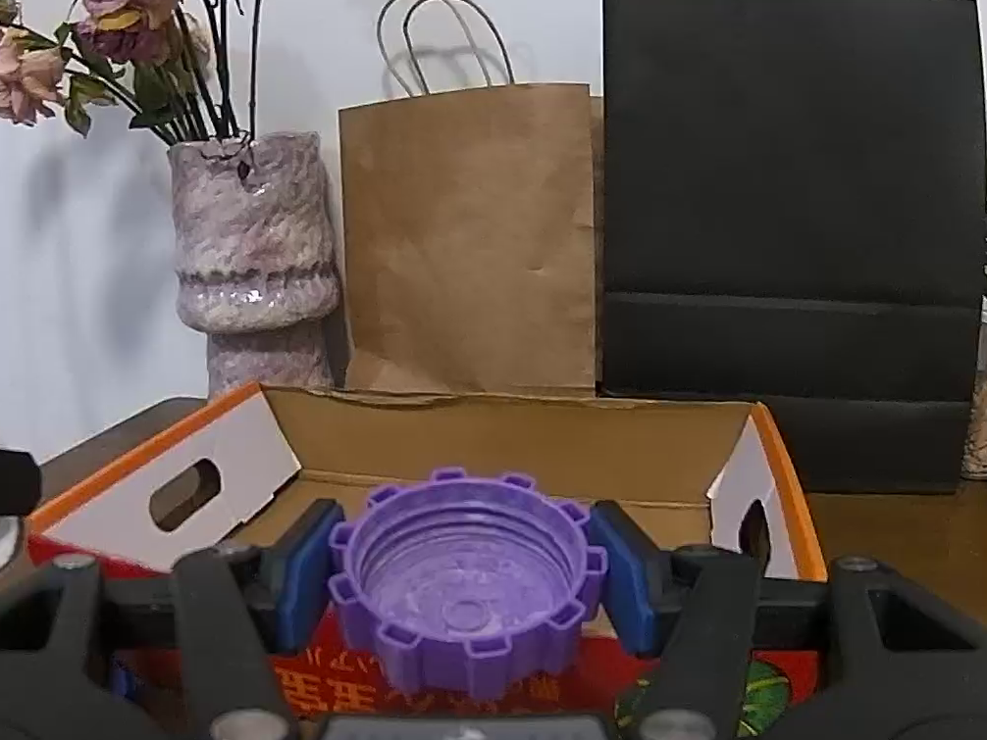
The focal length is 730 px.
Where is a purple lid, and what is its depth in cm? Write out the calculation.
Pixel: (466, 580)
Edges: (338, 573), (599, 594)
Size in the image = sqrt((599 - 338)^2 + (594 - 573)^2) = 262 px
Real size: about 4.5 cm
Distance = focal length * real size / size in the image = 730 * 4.5 / 262 = 12.5 cm
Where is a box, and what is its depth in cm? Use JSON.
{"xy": [237, 469], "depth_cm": 43.5}
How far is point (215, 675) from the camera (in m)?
0.07
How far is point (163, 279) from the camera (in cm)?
70.0
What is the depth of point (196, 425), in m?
0.41
